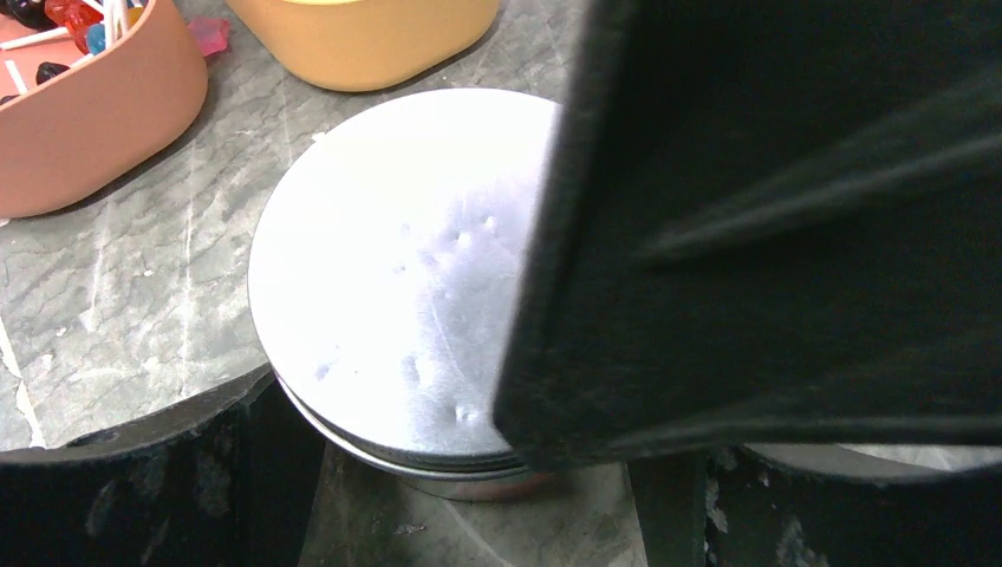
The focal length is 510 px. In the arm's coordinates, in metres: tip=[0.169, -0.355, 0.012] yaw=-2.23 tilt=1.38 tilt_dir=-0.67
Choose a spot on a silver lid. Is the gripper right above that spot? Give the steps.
Silver lid: at (388, 248)
Where the gripper would land: (478, 346)
Offset right in the picture ≈ -0.017 m
Offset up in the picture ≈ -0.004 m
Picture right, in the arm's axes = (cos(yaw), sin(yaw)) = (cos(-2.23), sin(-2.23)) = (-0.612, -0.790)
Picture up, in the arm's axes = (-sin(yaw), cos(yaw)) = (0.790, -0.612)
Move = offset right × picture right + offset up × picture up = -0.017 × (-0.612, -0.790) + (-0.004) × (0.790, -0.612) = (0.007, 0.016) m
New position = tip + move = (0.169, -0.355) + (0.007, 0.016) = (0.176, -0.339) m
Distance to move = √(0.007² + 0.016²) = 0.017 m
Lined up (within 0.02 m)? 0.017 < 0.02, so yes
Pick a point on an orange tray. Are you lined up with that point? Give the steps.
Orange tray: at (89, 124)
Where the gripper would land: (478, 346)
Offset right in the picture ≈ -0.123 m
Offset up in the picture ≈ 0.062 m
Picture right, in the arm's axes = (cos(yaw), sin(yaw)) = (cos(-2.23), sin(-2.23)) = (-0.612, -0.790)
Picture up, in the arm's axes = (-sin(yaw), cos(yaw)) = (0.790, -0.612)
Move = offset right × picture right + offset up × picture up = -0.123 × (-0.612, -0.790) + 0.062 × (0.790, -0.612) = (0.124, 0.059) m
New position = tip + move = (0.169, -0.355) + (0.124, 0.059) = (0.293, -0.296) m
Distance to move = √(0.124² + 0.059²) = 0.137 m
Lined up (within 0.02 m)? 0.137 ≥ 0.02, so no
